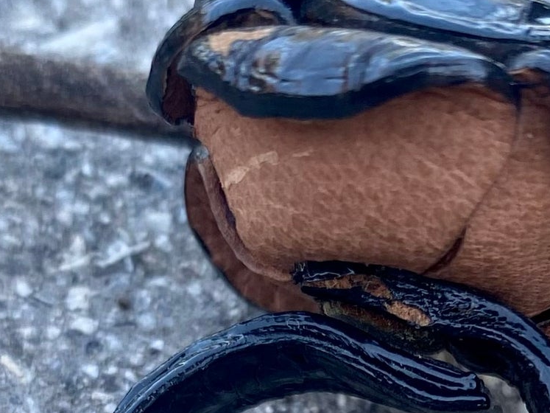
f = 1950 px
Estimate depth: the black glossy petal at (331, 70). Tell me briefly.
Roughly 3.1 inches from the viewpoint.
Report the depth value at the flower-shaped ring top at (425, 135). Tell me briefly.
Estimated at 3.2 inches.
